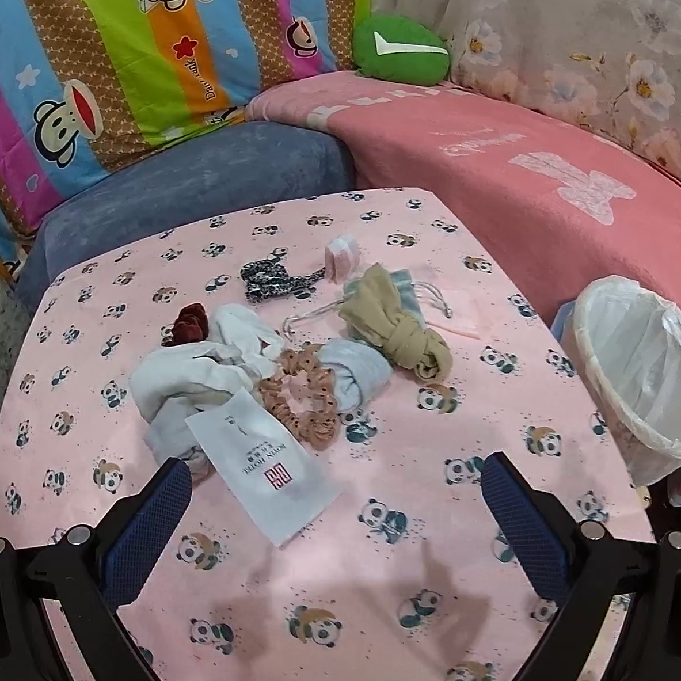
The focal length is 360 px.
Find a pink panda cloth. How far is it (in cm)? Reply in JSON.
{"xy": [400, 608], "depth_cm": 18.9}
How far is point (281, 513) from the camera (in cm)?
22.0
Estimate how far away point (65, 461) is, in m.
0.260
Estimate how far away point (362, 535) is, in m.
0.224
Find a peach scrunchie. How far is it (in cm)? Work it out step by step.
Pixel: (317, 426)
Edges: (288, 349), (312, 445)
Apparent span = sqrt((312 - 288)^2 + (445 - 349)^2) = 99 px
Physical span: about 7.3 cm
Depth = focal length * physical span / apparent span = 360 * 7.3 / 99 = 26.5 cm
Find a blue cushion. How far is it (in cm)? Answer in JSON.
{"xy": [240, 167], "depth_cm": 64.8}
